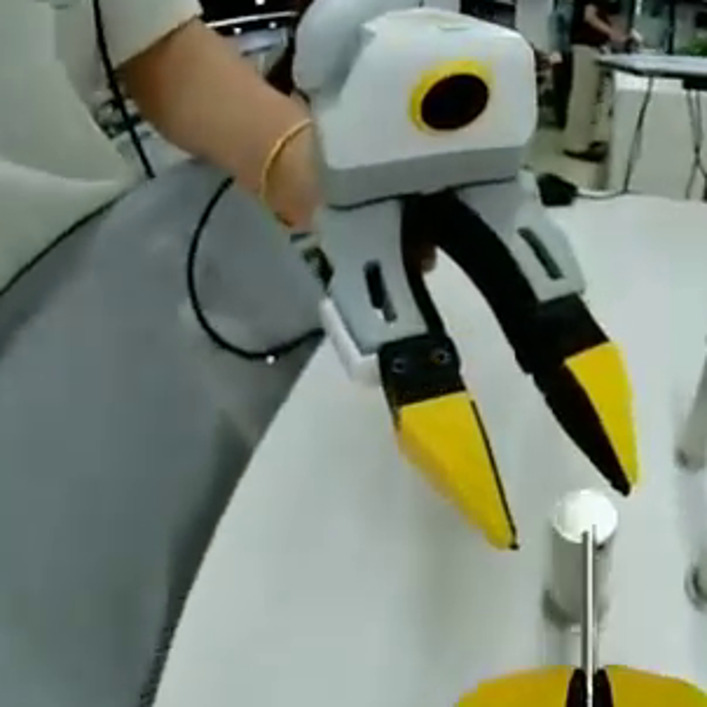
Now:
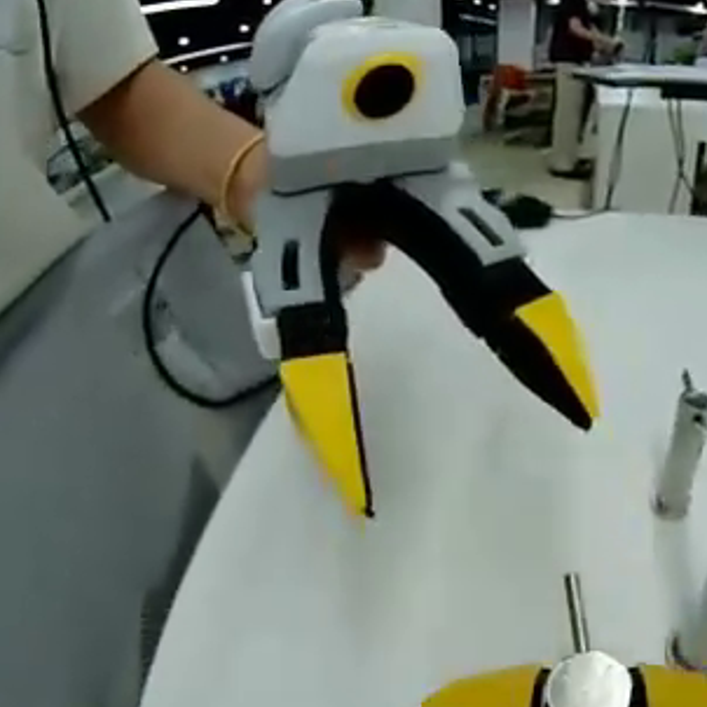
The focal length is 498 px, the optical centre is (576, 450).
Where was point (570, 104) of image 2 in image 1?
[586, 87]
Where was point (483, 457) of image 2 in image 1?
[518, 409]
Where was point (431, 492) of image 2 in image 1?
hidden
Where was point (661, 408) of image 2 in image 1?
[681, 374]
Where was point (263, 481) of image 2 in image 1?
[303, 426]
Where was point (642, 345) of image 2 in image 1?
[664, 317]
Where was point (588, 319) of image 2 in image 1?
[613, 292]
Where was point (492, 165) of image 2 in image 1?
hidden
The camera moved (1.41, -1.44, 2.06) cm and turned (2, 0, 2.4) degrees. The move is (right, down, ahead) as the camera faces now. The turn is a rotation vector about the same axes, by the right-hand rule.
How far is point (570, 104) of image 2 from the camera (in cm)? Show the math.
Same point in image 1: (586, 87)
Lens distortion: too large to triangulate
Depth ~ 287.5 cm
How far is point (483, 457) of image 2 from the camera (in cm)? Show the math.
Same point in image 1: (518, 409)
Lens distortion: small
Corrected for the turn = (518, 409) rotated by (-2, 0, -2.4) degrees = (517, 429)
Parallax in x = 517 - 483 = 34 px
Pixels from centre = 517 - 576 = -59 px
Depth = (focal length * move right - pixels from centre * move ahead) / parallax = (498 * 1.41 - (-59) * 2.06) / 34 = (702.18 - (-121.54)) / 34 = 823.72 / 34 = 24.2 cm
